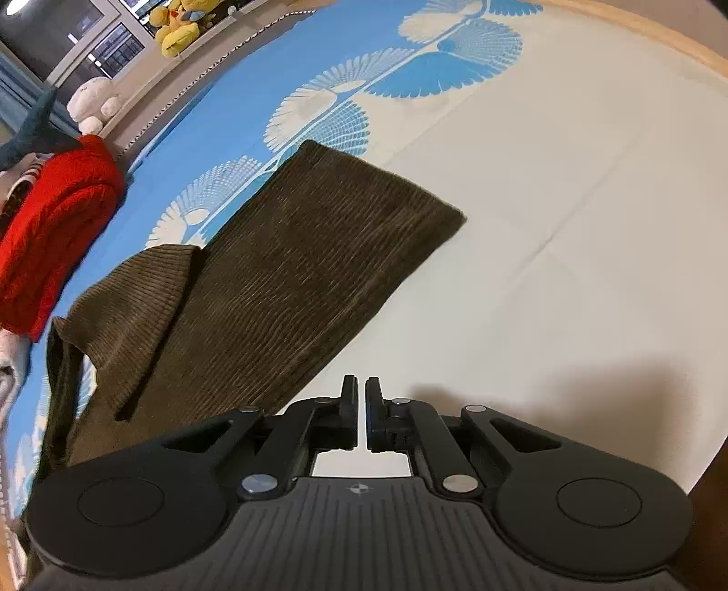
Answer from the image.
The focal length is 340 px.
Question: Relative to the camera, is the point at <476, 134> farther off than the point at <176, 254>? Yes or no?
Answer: no

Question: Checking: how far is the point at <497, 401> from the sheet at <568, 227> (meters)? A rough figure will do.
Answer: 0.14 m

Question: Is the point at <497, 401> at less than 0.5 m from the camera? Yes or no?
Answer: yes

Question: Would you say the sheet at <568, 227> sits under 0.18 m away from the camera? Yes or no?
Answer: no

